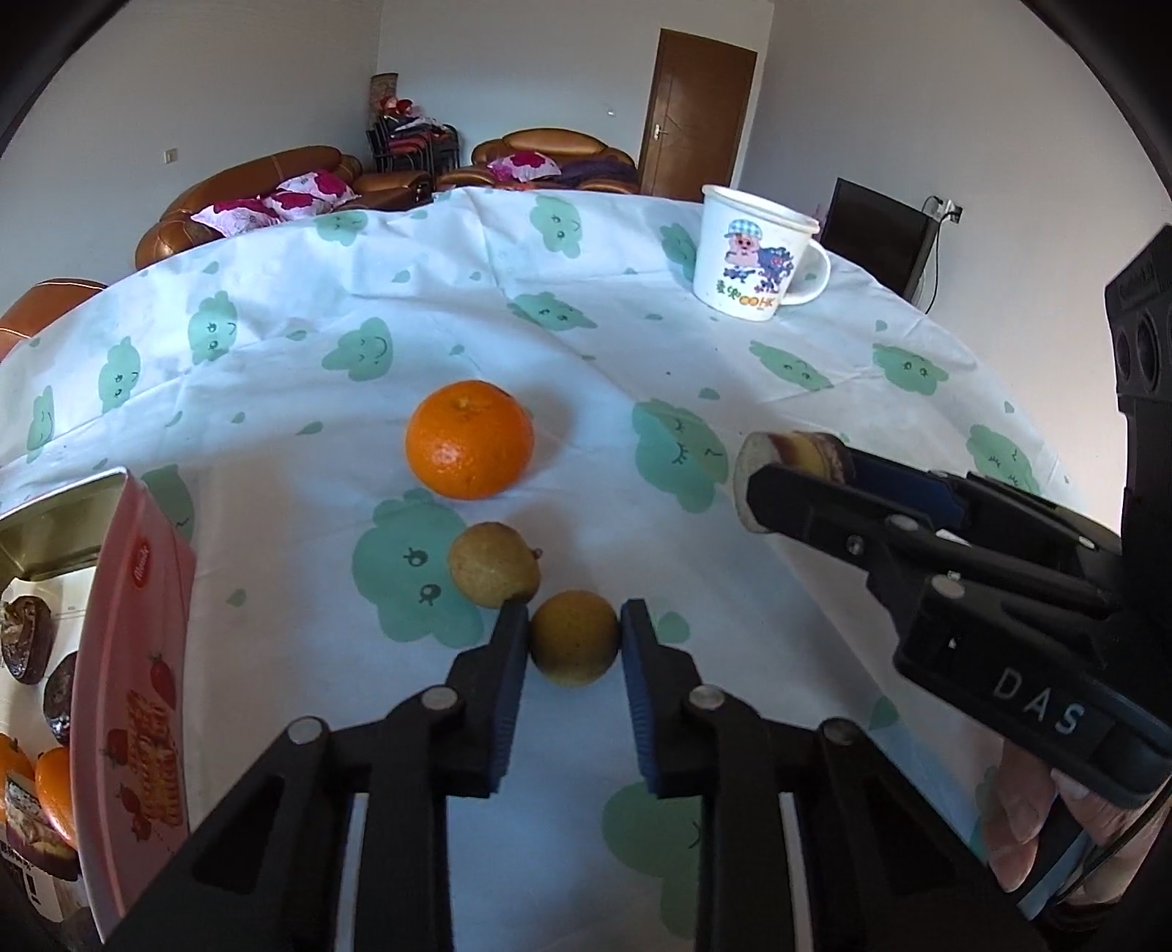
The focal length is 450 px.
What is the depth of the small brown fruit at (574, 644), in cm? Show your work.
Actual span: about 2.6 cm
Edge pixels: (574, 589), (574, 686)
Span in pixels = 686 - 589 = 97 px
Distance = focal length * actual span / span in pixels = 450 * 2.6 / 97 = 12.1 cm
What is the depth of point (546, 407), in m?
0.207
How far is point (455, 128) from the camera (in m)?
2.967
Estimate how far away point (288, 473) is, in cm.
16.4
